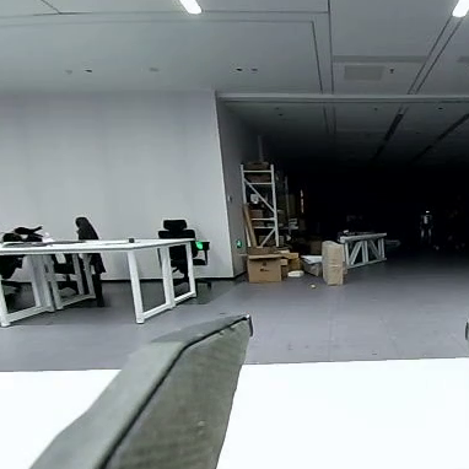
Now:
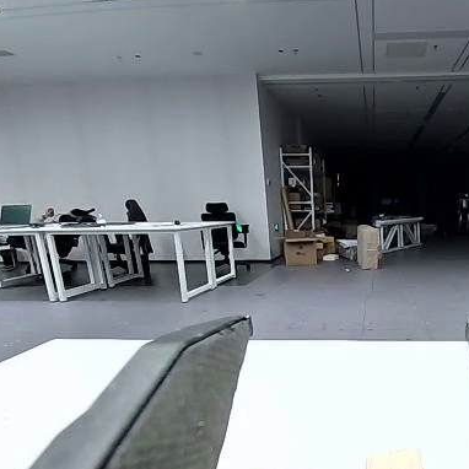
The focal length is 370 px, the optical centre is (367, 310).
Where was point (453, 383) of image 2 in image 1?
[405, 406]
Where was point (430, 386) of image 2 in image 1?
[382, 410]
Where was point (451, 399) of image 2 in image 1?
[401, 423]
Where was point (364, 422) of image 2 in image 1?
[312, 453]
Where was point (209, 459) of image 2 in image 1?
on the gripper
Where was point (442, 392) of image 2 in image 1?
[393, 416]
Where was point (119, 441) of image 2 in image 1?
on the gripper
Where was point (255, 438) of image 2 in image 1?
out of view
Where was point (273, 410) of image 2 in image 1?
hidden
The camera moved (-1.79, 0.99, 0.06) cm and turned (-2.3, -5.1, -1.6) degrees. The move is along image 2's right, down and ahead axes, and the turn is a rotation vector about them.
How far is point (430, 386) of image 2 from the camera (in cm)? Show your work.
In image 1: (382, 410)
Lens distortion: small
Corrected for the turn = (382, 410) rotated by (2.3, 5.1, 1.6) degrees = (412, 396)
Parallax in x = 412 - 430 = -18 px
Pixels from centre = 412 - 367 = 45 px
Depth = (focal length * move right - pixels from centre * move ahead) / parallax = (370 * (-1.79) - 45 * 0.06) / (-18) = (-662.3 - 2.7) / (-18) = -665 / (-18) = 36.9 cm
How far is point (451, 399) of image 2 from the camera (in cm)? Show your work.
In image 1: (401, 423)
Lens distortion: small
Corrected for the turn = (401, 423) rotated by (2.3, 5.1, 1.6) degrees = (431, 410)
Parallax in x = 431 - 451 = -20 px
Pixels from centre = 431 - 367 = 64 px
Depth = (focal length * move right - pixels from centre * move ahead) / parallax = (370 * (-1.79) - 64 * 0.06) / (-20) = (-662.3 - 3.84) / (-20) = -666.14 / (-20) = 33.3 cm
